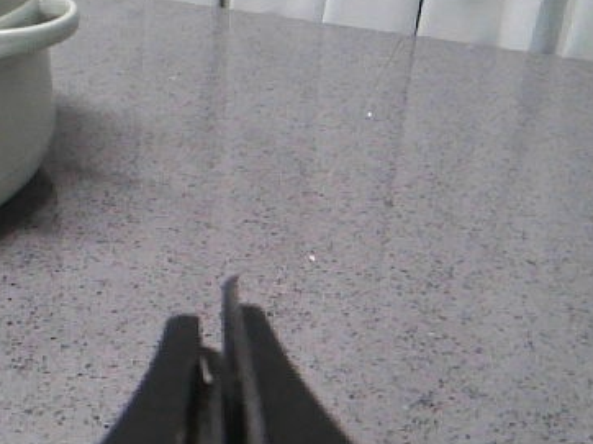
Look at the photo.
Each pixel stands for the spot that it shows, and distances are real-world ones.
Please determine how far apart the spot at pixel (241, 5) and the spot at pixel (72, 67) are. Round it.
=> Roughly 23 centimeters.
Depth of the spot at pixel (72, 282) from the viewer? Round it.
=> It's 40 centimeters away.
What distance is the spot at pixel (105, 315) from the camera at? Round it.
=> Roughly 38 centimeters from the viewpoint.
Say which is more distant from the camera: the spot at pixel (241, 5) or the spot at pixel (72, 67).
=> My answer is the spot at pixel (241, 5).
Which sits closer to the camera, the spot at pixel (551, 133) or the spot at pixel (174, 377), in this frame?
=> The nearer one is the spot at pixel (174, 377).
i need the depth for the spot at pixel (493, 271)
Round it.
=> 45 centimeters or so.
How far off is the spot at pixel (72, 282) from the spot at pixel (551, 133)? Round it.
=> The distance is about 38 centimeters.
